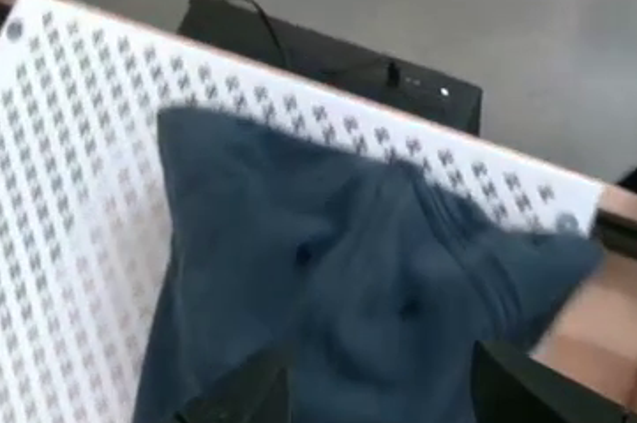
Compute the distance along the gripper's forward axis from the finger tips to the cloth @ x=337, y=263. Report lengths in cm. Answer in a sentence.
Ignoring sideways offset, the cloth @ x=337, y=263 is ahead of the fingertips along the tool axis by 11cm.
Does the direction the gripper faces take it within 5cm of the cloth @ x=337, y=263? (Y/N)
Y
